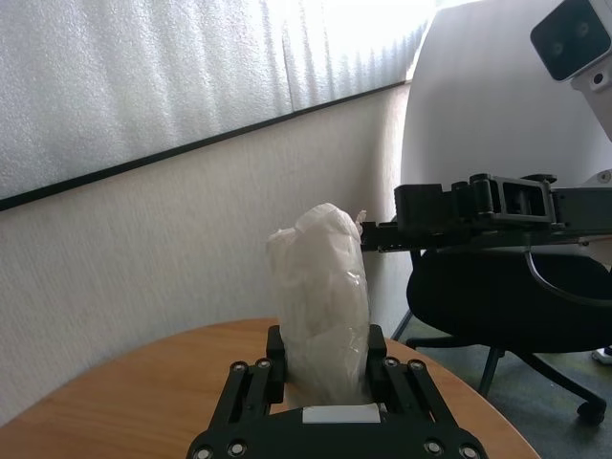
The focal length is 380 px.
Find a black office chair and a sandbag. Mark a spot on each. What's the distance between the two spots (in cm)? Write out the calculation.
Black office chair: at (498, 295), depth ≈ 92.1 cm
Sandbag: at (326, 288), depth ≈ 15.2 cm
Offset across the image ≈ 49.4 cm
Depth offset = 92.1 − 15.2 = 76.9 cm
Distance = √(offset across the image² + depth offset²) = √(49.4² + 76.9²) = 91.4 cm
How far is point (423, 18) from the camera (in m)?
1.307
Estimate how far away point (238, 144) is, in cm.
69.9
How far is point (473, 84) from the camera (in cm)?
107.3
